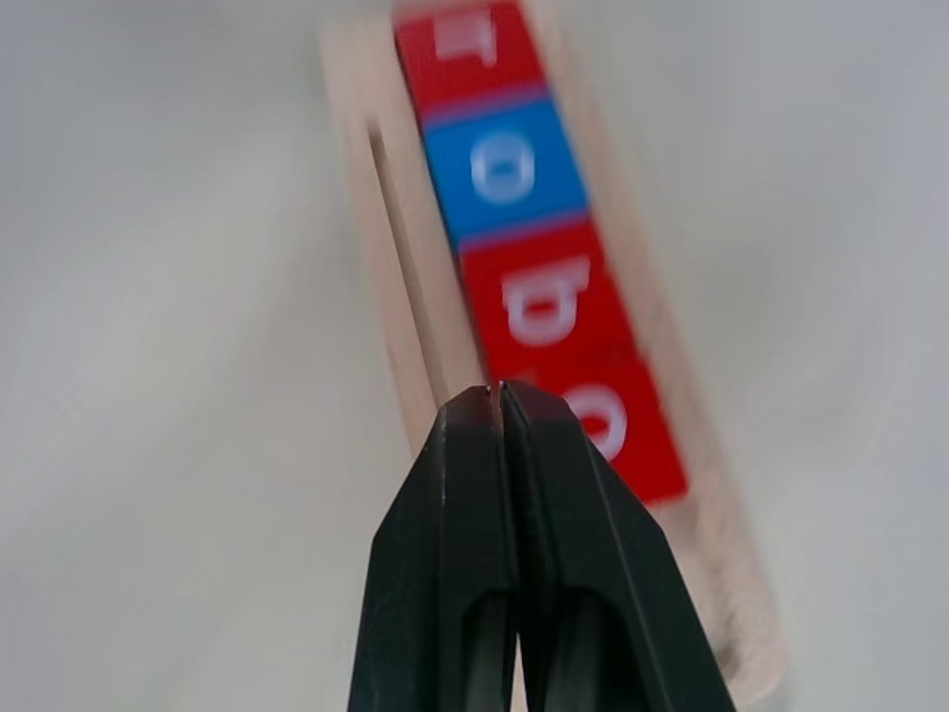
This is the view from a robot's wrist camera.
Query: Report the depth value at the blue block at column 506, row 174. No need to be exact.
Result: Estimated at 12 cm.
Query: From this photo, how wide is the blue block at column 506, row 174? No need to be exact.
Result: I'd put it at 3 cm.
